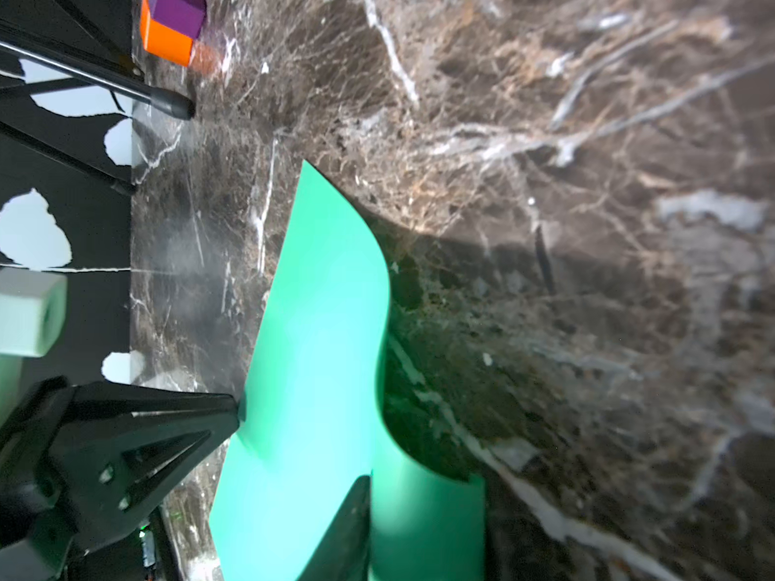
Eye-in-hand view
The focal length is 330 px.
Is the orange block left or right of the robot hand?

left

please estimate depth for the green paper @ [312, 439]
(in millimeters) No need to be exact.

approx. 151 mm

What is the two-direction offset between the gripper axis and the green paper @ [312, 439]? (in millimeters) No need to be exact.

left: 49 mm and down: 32 mm

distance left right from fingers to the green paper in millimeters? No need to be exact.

left: 49 mm

